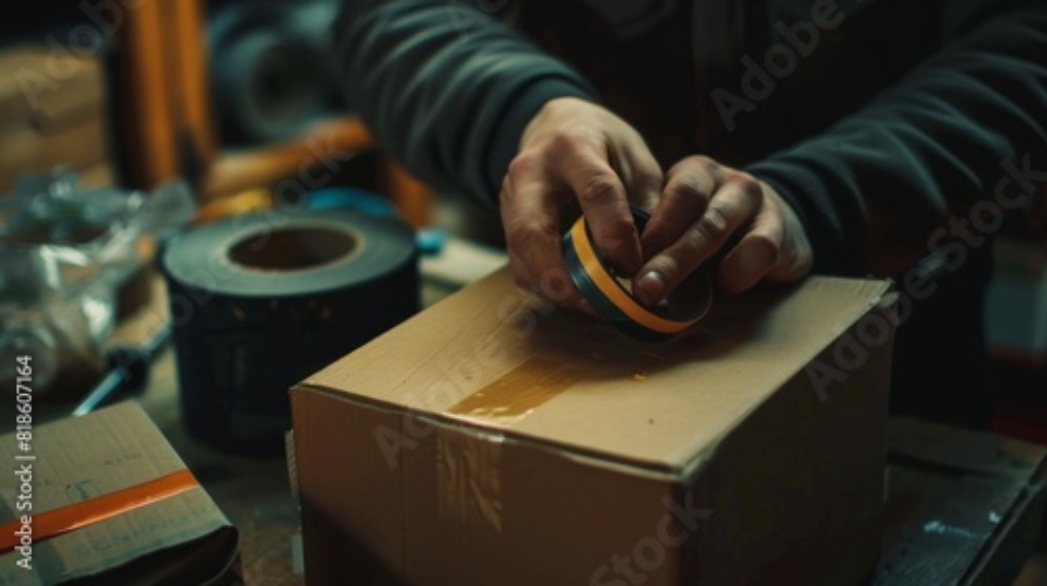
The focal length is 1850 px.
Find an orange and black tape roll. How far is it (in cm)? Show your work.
Position in the image: (622, 296)
Edge pixels: (564, 252), (694, 323)
Apparent span = sqrt((694 - 564)^2 + (323 - 252)^2) = 148 px
Real span ≈ 8.4 cm
Depth = focal length * real span / apparent span = 1850 * 8.4 / 148 = 105.0 cm
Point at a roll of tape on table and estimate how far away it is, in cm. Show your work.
Position in the image: (277, 312)
Edge pixels: (179, 396), (396, 218)
Apparent span = sqrt((396 - 179)^2 + (396 - 218)^2) = 281 px
Real span ≈ 18.6 cm
Depth = focal length * real span / apparent span = 1850 * 18.6 / 281 = 122.5 cm
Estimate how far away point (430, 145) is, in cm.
139.1
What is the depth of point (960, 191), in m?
1.229
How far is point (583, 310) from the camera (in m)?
1.083
